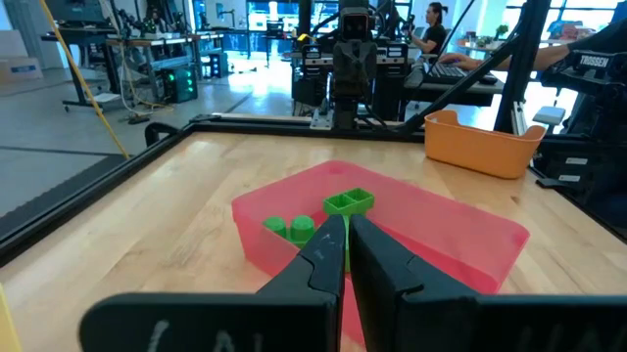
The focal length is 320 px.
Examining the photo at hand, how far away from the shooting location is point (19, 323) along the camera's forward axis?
0.271 meters

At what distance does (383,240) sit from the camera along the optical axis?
0.084 metres

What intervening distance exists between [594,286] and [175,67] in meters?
5.365

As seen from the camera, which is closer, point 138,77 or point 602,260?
point 602,260

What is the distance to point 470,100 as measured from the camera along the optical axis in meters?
1.051

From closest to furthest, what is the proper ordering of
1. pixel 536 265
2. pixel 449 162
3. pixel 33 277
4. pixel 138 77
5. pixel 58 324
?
1. pixel 58 324
2. pixel 33 277
3. pixel 536 265
4. pixel 449 162
5. pixel 138 77

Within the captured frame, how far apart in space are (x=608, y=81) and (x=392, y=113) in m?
0.593

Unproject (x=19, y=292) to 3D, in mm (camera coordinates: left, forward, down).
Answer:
(283, 300, 109)

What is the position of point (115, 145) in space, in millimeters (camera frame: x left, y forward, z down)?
(1978, 3100, -333)

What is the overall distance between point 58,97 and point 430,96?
546.5 cm

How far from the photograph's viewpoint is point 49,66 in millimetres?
4755

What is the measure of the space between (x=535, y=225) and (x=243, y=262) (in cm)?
39.0

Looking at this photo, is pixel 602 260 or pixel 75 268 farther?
pixel 602 260

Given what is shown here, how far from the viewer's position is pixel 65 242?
1.215ft

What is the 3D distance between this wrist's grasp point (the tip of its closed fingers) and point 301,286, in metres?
0.050

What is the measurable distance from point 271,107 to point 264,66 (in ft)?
4.032

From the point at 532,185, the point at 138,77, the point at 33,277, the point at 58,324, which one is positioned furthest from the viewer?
the point at 138,77

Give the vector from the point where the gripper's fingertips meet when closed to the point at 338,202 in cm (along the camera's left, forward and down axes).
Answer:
(-1.9, 29.7, 1.1)

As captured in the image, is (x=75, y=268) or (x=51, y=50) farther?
(x=51, y=50)

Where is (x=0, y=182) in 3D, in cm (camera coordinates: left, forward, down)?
(237.7, 236.9, 2.5)

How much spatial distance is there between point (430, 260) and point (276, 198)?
0.193 meters

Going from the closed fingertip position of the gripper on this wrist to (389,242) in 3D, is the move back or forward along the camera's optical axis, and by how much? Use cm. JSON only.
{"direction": "back", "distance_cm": 2.7}

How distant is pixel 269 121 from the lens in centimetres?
81.3

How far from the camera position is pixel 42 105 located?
423.5cm

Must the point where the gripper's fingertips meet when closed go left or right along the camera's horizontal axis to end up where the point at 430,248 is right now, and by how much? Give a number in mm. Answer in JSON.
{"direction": "right", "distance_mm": 127}

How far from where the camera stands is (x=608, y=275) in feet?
1.126

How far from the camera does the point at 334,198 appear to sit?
40.5 cm
